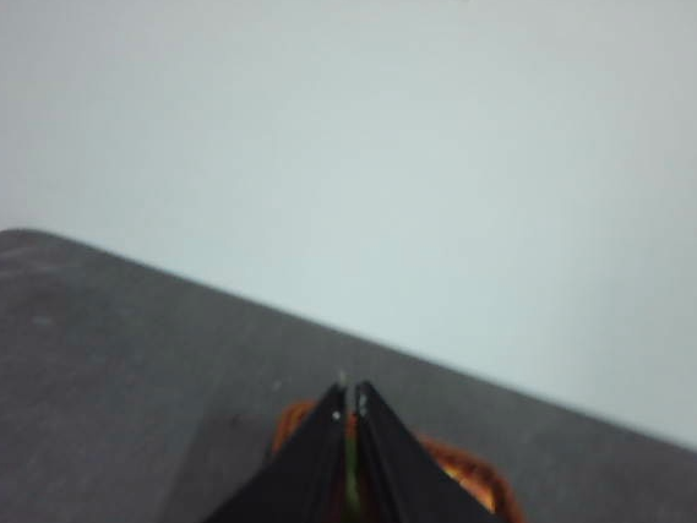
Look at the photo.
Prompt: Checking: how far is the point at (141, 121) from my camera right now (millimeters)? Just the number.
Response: 714

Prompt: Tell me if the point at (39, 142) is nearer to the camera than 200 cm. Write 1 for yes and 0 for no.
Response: 1

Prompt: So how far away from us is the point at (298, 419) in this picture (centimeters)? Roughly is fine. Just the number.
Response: 44

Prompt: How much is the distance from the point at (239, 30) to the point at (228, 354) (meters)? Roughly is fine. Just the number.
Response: 0.39

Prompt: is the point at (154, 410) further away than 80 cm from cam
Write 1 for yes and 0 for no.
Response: 0

